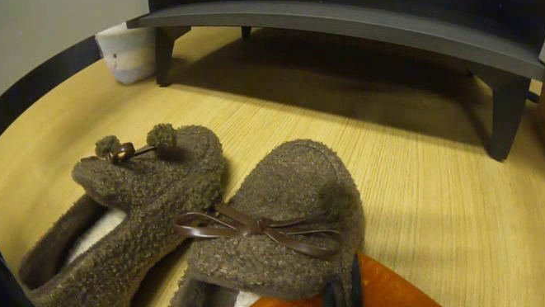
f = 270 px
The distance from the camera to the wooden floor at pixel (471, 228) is 15.1 cm.
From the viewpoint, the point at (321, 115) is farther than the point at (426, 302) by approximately 20.0 cm.
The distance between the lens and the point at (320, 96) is 30.6 cm.
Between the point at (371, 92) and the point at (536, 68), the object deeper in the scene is the point at (371, 92).
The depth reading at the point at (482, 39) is 14.3 cm.
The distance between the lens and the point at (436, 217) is 16.6 cm.
